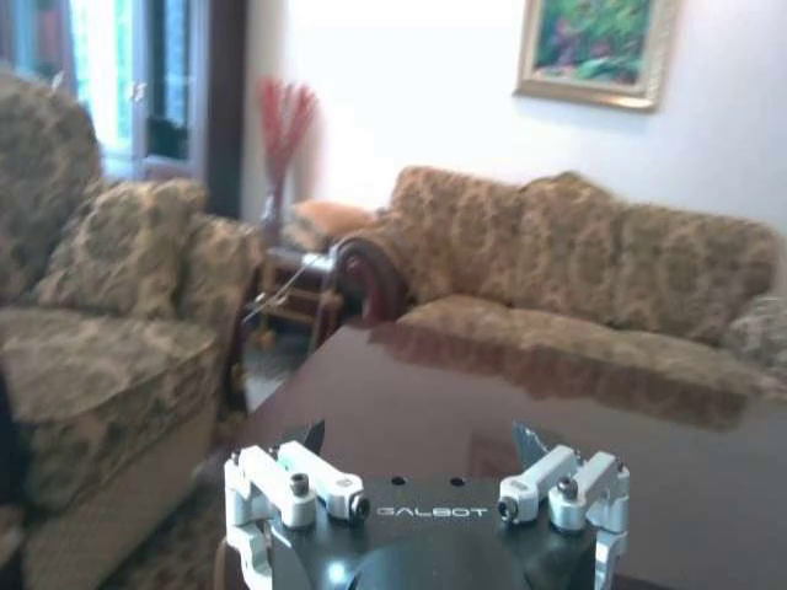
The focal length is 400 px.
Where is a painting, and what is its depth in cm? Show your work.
Location: (599, 52)
Opposite edges: (523, 39), (667, 56)
Size in pixels = sqrt((667 - 523)^2 + (56 - 39)^2) = 145 px
Actual size ≈ 81.9 cm
Distance from the camera = focal length * actual size / size in pixels = 400 * 81.9 / 145 = 225.9 cm
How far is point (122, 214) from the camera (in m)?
1.31
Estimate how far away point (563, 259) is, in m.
2.22
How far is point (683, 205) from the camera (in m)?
2.36
